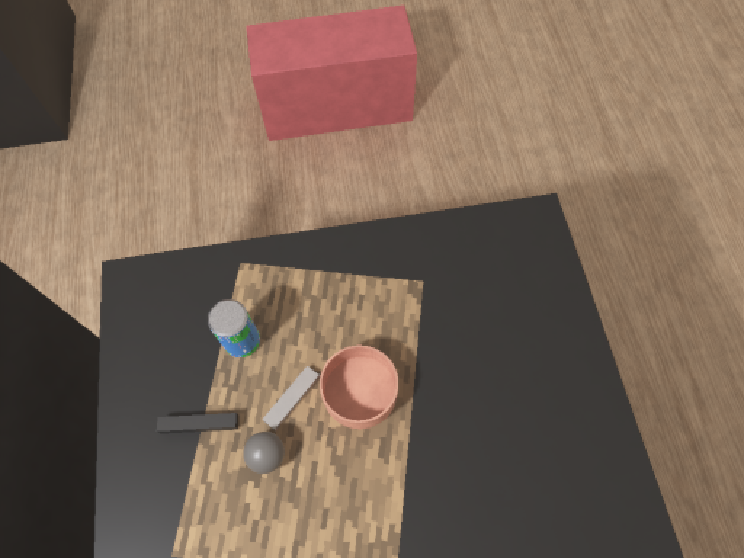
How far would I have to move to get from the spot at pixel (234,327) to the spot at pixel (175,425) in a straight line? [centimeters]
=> 20.2 cm
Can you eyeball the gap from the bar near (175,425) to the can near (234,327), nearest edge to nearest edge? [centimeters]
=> 10.3 cm
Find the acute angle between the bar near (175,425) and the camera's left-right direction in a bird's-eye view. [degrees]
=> 3°
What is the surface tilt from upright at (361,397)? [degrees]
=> 90°
